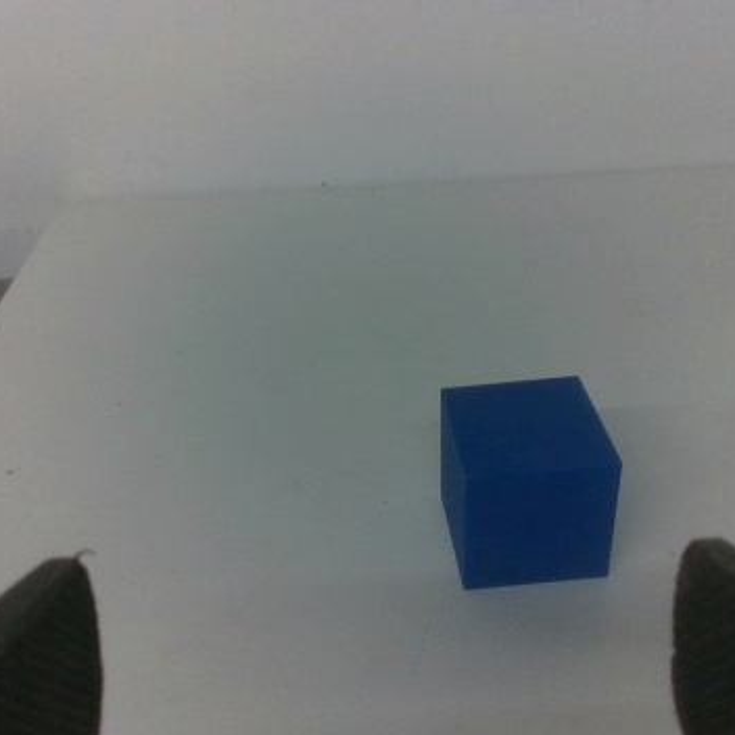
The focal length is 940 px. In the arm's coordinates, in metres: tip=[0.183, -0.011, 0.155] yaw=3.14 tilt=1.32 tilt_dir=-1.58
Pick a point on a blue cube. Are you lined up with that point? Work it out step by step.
Blue cube: at (529, 481)
Where the gripper would land, going straight down: below the image
Offset right in the image ≈ 0.051 m
Offset up in the image ≈ 0.137 m
Image right, in the arm's axes = (cos(yaw), sin(yaw)) = (cos(3.14), sin(3.14)) = (-1.000, 0.002)
Image up, in the arm's axes = (-sin(yaw), cos(yaw)) = (-0.002, -1.000)
Move = offset right × image right + offset up × image up = 0.051 × (-1.000, 0.002) + 0.137 × (-0.002, -1.000) = (-0.051, -0.137) m
Goal = tip + move = (0.183, -0.011) + (-0.051, -0.137) = (0.132, -0.148) m
Distance to move = √((-0.051)² + (-0.137)²) = 0.146 m
Lined up (within 0.02 m)? 0.146 ≥ 0.02, so no
